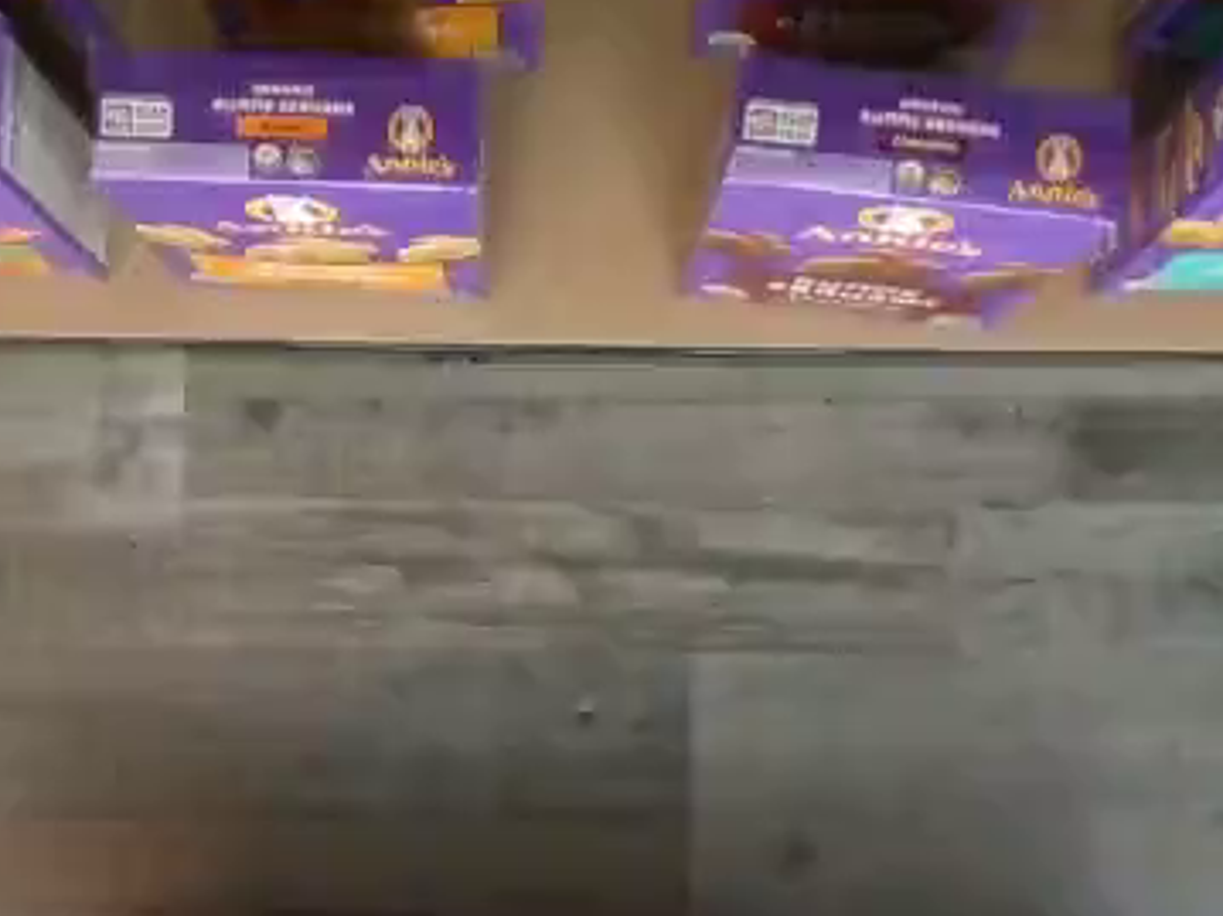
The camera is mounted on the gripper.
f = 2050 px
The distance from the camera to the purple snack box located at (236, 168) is 728 millimeters.
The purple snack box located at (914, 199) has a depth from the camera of 726 millimeters.
